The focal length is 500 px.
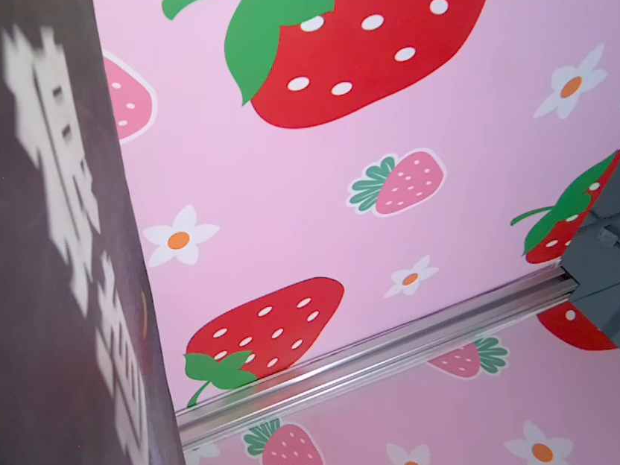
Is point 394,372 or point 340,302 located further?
point 394,372

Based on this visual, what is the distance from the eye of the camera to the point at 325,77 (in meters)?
0.366

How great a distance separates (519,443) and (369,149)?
14.76 inches

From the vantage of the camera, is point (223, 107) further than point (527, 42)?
No

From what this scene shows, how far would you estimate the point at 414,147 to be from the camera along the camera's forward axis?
0.464 m

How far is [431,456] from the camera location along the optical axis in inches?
24.06

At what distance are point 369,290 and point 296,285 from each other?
0.104 metres

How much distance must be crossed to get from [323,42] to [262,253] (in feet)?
0.616

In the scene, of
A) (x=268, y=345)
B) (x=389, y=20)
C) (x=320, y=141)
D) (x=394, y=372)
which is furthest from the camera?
(x=394, y=372)

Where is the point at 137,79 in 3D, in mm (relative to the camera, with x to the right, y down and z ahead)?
(-106, -89, 293)

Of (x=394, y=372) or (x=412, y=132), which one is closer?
(x=412, y=132)

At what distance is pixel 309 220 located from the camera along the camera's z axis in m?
0.464

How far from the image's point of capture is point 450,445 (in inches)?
24.39

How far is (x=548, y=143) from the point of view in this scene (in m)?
0.552

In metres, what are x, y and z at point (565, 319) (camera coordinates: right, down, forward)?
(0.295, 0.100, 0.734)

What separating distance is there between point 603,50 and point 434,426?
0.383m

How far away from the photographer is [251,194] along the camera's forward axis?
408 millimetres

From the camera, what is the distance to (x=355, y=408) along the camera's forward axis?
2.100ft

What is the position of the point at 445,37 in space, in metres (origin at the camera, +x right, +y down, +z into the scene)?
(0.088, -0.128, 0.398)

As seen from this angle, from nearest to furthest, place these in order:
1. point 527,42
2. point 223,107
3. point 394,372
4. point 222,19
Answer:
1. point 222,19
2. point 223,107
3. point 527,42
4. point 394,372

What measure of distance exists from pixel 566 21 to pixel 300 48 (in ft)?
0.727

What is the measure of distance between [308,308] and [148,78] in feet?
1.072

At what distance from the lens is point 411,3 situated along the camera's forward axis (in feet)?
1.188
